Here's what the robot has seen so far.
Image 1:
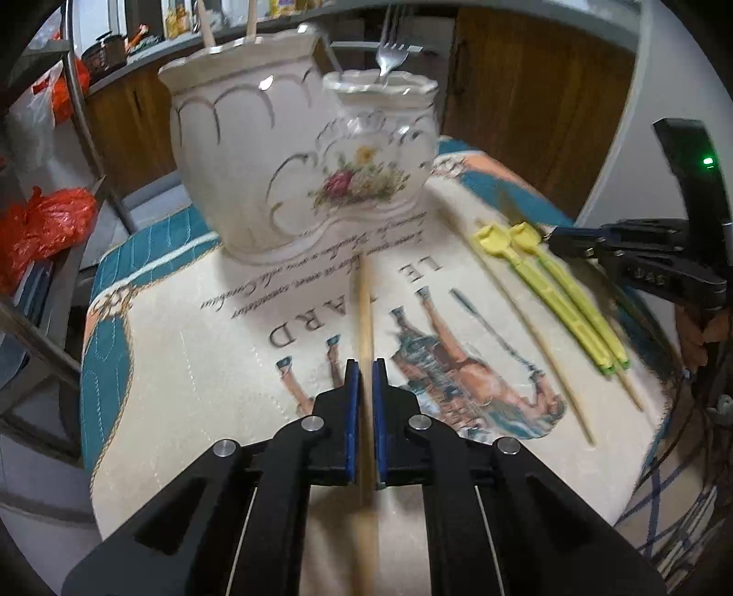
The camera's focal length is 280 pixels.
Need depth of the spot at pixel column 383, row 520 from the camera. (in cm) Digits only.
9.0
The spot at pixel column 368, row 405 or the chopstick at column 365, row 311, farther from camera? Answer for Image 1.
chopstick at column 365, row 311
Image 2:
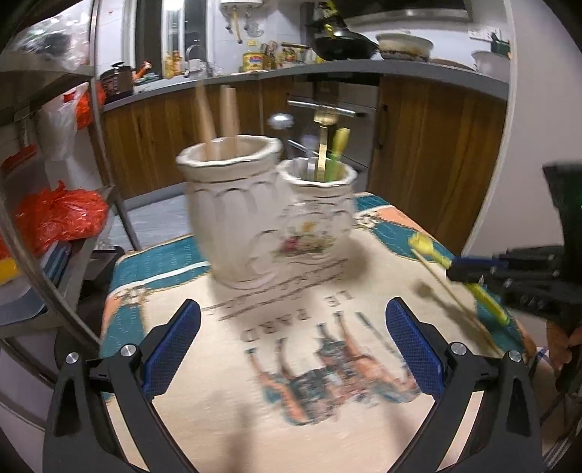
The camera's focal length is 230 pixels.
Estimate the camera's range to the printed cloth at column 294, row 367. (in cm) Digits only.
16.0
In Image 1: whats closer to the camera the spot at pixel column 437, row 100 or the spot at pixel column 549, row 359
spot at pixel column 549, row 359
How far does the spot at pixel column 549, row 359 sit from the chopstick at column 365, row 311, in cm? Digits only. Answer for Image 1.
11.0
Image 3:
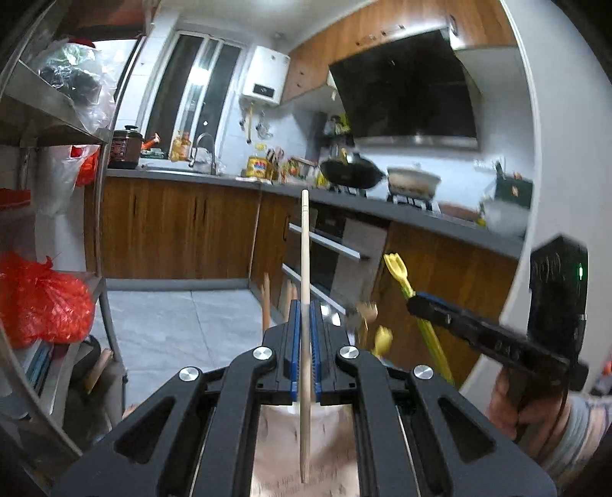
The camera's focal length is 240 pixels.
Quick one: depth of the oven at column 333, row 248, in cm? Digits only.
86.1
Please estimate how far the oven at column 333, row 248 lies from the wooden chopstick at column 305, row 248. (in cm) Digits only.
71.6
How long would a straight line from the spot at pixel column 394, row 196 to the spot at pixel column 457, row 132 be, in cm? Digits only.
50.7
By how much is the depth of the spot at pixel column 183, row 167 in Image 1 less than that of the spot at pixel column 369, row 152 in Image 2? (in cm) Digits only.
58.8
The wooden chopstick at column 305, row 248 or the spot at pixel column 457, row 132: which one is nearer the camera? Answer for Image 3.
wooden chopstick at column 305, row 248
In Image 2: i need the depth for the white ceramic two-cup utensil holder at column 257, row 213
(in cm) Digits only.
17.3
